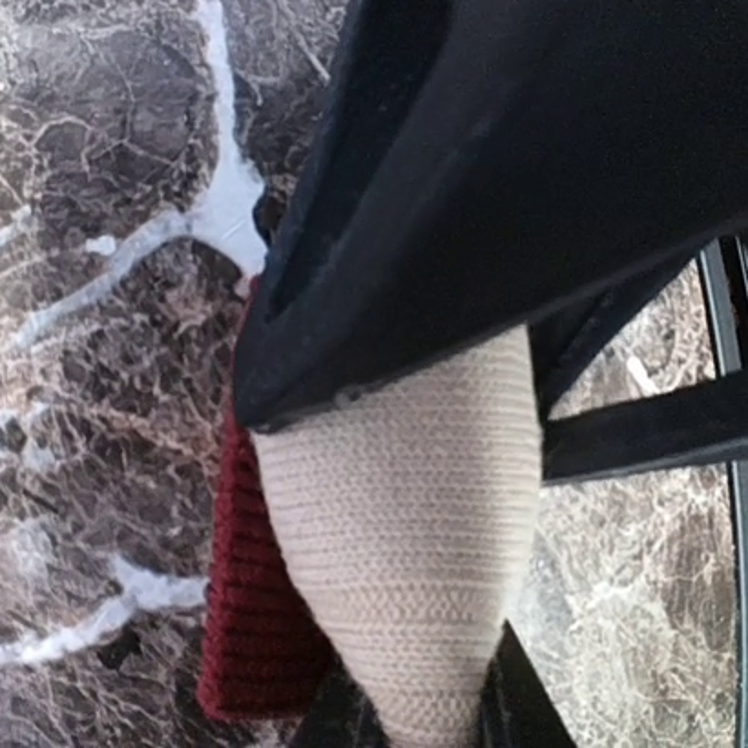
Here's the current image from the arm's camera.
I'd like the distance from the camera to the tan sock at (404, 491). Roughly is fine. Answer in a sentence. Looking through the camera, the tan sock at (404, 491) is about 73 mm away.
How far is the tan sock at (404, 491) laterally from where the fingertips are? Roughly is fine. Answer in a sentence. The horizontal offset in the image from the tool tip to the tan sock at (404, 491) is 3 mm to the left.
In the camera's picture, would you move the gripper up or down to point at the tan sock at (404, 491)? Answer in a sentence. The gripper, to aim squarely at the tan sock at (404, 491), must move in the image up.
